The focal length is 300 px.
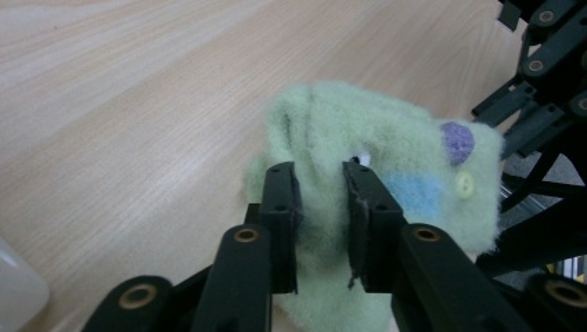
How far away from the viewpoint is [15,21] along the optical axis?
0.447 feet

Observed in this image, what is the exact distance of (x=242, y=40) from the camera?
0.580 feet

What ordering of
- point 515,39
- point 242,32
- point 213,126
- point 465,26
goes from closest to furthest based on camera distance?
point 213,126 → point 242,32 → point 465,26 → point 515,39

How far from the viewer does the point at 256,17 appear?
18.9 centimetres

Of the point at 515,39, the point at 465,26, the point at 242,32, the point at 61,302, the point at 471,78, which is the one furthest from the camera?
the point at 515,39

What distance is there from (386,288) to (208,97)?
0.121 m

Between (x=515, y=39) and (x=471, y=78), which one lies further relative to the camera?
(x=515, y=39)

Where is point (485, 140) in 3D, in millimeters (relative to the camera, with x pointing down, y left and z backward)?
(-11, -80, -124)

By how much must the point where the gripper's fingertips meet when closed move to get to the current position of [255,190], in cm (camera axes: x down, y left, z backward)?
(0.3, 2.6, -1.8)

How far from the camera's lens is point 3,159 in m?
0.112

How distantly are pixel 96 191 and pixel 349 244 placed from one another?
0.100 metres

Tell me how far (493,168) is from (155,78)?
0.160 meters

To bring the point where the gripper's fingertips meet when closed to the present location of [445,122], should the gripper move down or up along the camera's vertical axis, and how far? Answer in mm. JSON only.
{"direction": "up", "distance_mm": 25}

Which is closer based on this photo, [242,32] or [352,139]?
[352,139]

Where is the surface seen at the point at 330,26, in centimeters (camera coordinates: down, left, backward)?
(-9.7, -2.5, -20.9)

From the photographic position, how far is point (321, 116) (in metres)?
0.103

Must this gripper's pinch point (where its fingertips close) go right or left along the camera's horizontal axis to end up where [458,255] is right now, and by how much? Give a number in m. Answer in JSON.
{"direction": "right", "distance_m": 0.024}

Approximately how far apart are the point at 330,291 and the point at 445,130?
7.4 centimetres

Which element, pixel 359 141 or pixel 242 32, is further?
pixel 242 32

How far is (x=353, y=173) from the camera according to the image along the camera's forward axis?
0.302 feet

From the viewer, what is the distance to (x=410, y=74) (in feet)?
0.713

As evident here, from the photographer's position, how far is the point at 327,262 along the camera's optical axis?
0.094 metres

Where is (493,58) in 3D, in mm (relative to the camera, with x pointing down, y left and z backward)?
(-96, -179, -267)

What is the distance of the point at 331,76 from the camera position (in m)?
0.189

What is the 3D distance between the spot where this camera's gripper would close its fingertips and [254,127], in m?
0.057

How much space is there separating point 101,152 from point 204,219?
5.1cm

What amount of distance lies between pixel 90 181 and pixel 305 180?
87 millimetres
